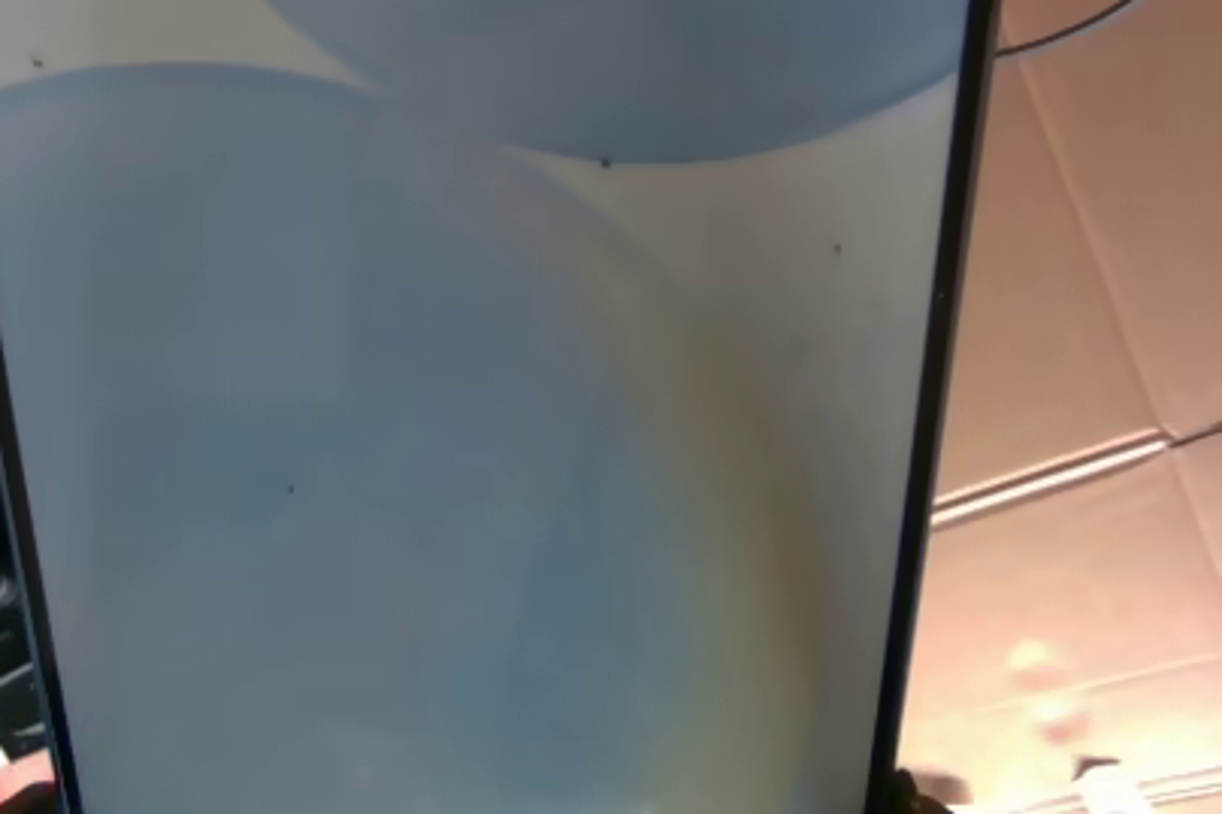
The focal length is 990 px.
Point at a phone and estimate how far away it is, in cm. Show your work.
Position in the image: (464, 485)
Endpoints: (7, 484), (933, 484)
Span in the image = 933 − 7 = 926 px
Actual span ≈ 7.5 cm
Depth = focal length × actual span ÷ span in the image = 990 × 7.5 ÷ 926 = 8.0 cm
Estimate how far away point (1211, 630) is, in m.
0.808
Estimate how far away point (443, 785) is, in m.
0.087
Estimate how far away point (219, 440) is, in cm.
7.7
